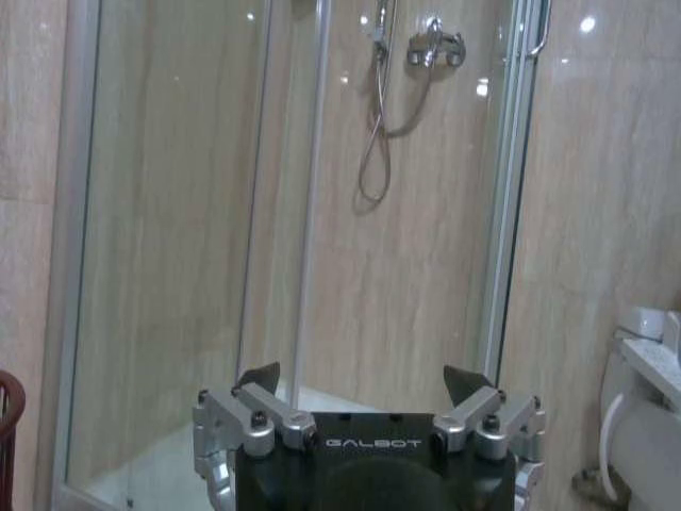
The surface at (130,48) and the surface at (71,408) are 548 mm apart.
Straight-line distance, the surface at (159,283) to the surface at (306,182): 385 mm.
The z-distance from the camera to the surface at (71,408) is 670 mm.
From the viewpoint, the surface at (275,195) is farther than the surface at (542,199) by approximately 192 mm.
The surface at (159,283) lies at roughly 763 mm from the camera.
